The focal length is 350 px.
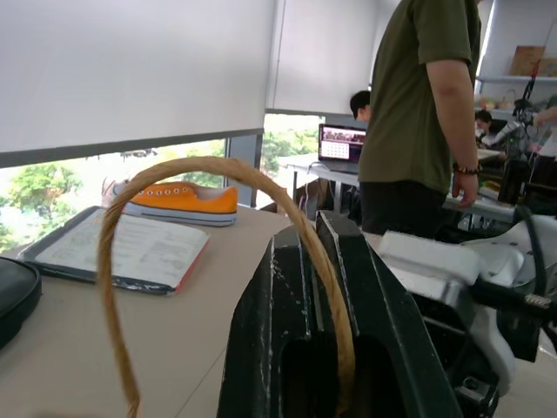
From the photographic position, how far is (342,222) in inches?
3.29

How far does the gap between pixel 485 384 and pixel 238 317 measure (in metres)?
0.163

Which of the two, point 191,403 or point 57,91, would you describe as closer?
point 191,403

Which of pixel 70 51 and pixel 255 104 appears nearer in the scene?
pixel 70 51

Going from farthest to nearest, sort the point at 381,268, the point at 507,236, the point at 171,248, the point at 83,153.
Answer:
the point at 83,153 > the point at 171,248 > the point at 507,236 > the point at 381,268

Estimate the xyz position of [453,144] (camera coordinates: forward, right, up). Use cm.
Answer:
(91.0, 46.5, 17.4)

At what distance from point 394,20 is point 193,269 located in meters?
0.861

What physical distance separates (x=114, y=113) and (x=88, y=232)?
325 millimetres

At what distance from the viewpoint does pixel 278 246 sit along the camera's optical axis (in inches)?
2.87

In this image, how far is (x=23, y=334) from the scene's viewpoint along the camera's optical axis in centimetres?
35.8

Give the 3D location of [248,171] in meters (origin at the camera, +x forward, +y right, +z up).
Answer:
(0.070, -0.006, 0.008)

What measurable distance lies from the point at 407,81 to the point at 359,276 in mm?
1002

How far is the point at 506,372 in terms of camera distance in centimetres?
16.8

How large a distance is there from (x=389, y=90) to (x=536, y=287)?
889mm

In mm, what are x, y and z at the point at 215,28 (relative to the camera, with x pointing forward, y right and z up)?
(933, -170, 493)

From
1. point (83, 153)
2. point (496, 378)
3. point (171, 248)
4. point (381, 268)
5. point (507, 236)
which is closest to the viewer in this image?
point (381, 268)

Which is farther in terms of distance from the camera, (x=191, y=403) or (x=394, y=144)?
(x=394, y=144)

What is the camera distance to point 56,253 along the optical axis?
47.3 centimetres

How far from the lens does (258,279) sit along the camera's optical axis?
0.219 feet

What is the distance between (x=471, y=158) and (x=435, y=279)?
90.2 centimetres

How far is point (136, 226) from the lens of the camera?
561 millimetres

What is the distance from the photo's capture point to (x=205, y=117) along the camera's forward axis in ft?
3.217

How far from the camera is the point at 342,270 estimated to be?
0.214ft
